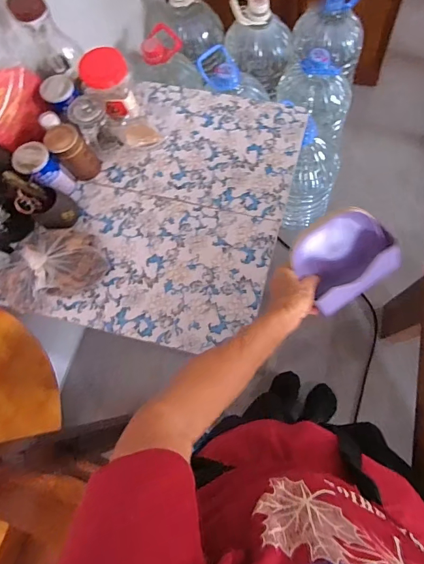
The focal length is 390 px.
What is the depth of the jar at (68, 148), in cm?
82.6
